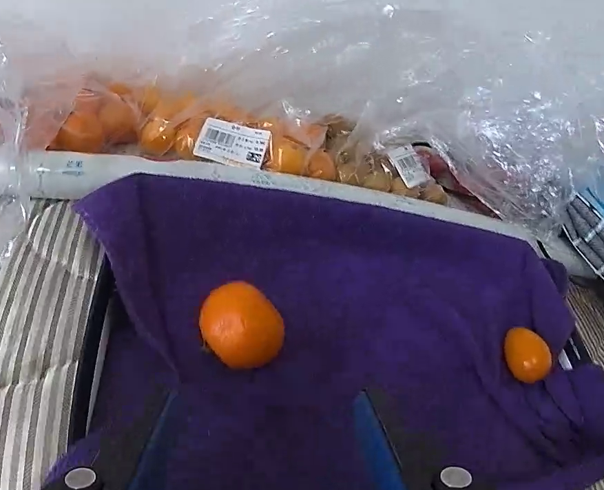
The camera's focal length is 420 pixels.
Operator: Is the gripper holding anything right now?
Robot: No, the gripper is open and isn't holding anything.
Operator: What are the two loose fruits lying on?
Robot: A purple cloth
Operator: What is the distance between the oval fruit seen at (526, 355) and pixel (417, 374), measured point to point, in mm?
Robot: 83
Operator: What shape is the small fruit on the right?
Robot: Oval, like an egg
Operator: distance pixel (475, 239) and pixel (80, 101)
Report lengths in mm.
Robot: 347
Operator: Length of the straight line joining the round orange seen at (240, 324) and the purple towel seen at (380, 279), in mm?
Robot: 129
